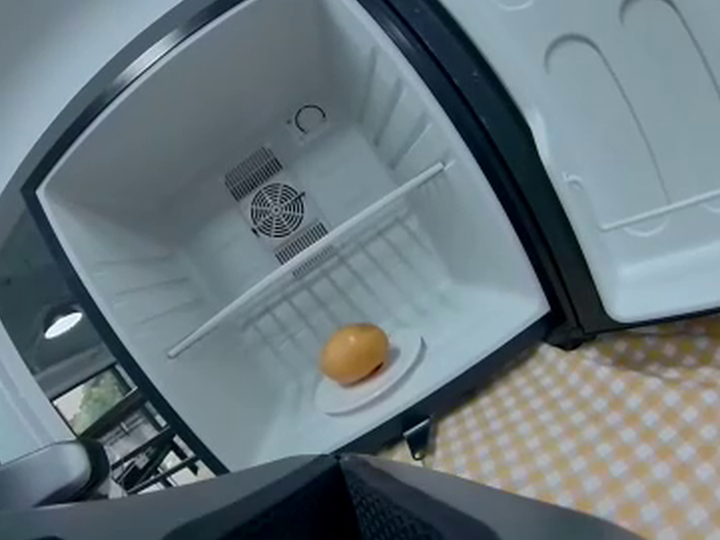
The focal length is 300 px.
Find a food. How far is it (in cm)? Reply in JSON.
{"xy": [358, 349], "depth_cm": 33.9}
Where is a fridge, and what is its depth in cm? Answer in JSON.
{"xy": [557, 76], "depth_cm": 14.6}
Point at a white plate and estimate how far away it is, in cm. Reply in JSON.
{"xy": [334, 399], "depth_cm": 36.2}
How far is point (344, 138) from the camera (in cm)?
42.9
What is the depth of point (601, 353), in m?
0.231
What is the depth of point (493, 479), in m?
0.212
